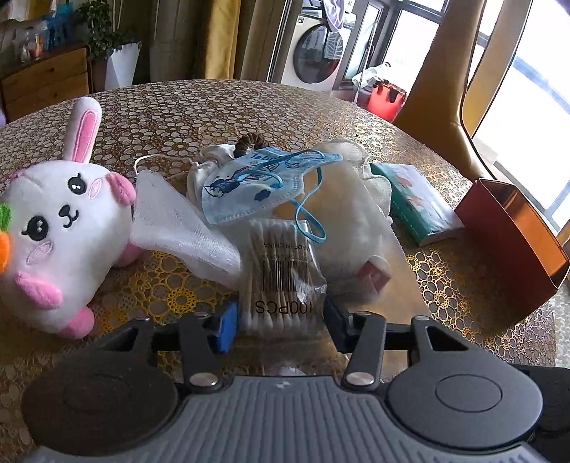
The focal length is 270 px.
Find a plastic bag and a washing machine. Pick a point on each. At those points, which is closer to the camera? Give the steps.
Plastic bag: at (284, 285), depth ≈ 15.3 cm
Washing machine: at (317, 48), depth ≈ 146.8 cm
Depths: 15.3 < 146.8
Answer: plastic bag
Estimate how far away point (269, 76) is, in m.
1.345
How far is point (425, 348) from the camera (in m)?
0.068
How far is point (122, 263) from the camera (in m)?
0.161
